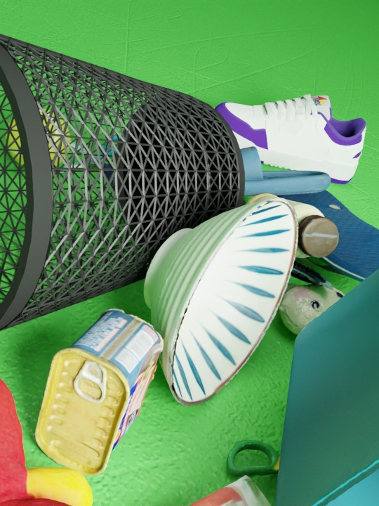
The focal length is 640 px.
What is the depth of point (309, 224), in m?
0.66
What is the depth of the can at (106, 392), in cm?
43.2
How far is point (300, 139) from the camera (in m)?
0.91
